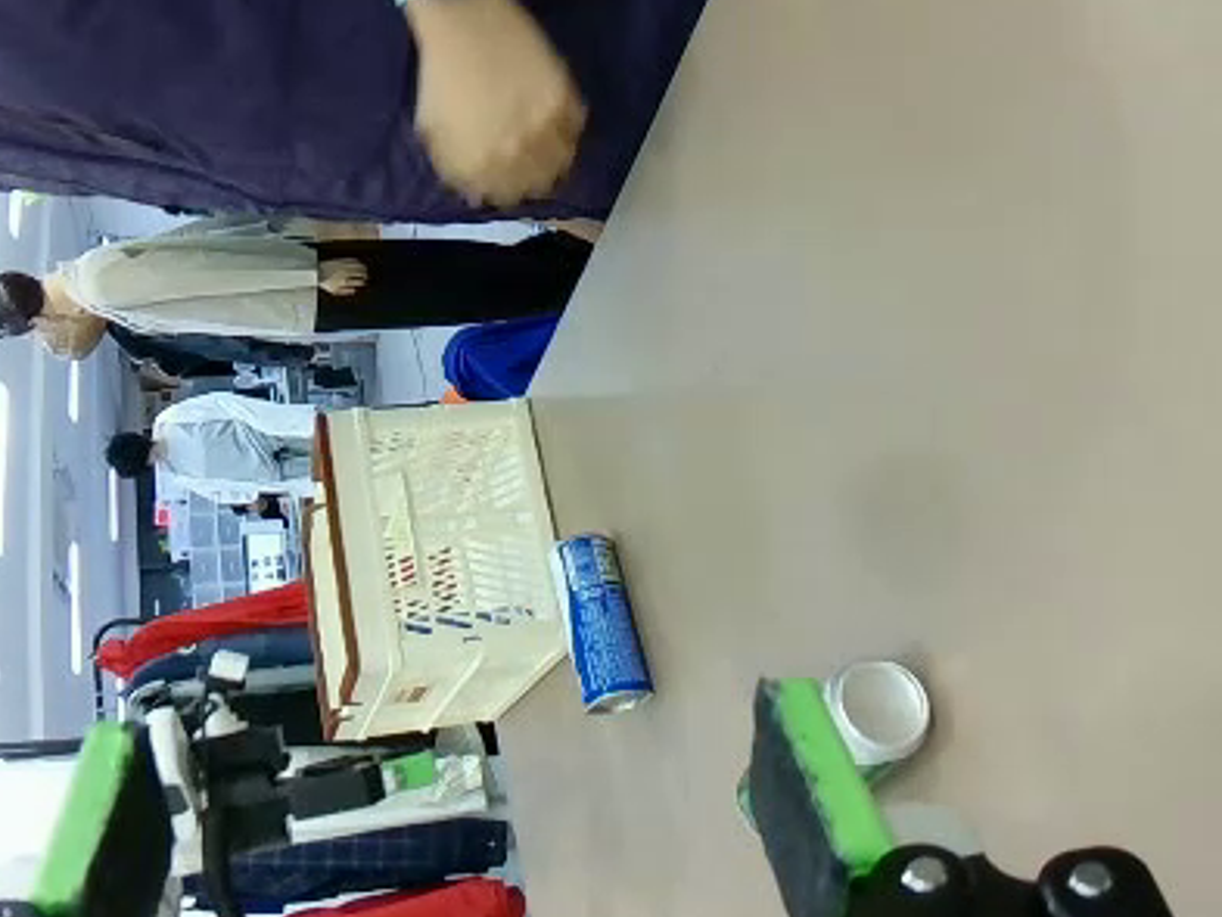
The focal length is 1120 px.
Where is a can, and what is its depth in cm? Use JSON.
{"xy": [611, 663], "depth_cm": 80.3}
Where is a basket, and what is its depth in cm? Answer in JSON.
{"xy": [436, 632], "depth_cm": 96.2}
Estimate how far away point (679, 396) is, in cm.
73.8
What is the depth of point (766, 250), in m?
0.602
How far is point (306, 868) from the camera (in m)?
2.078
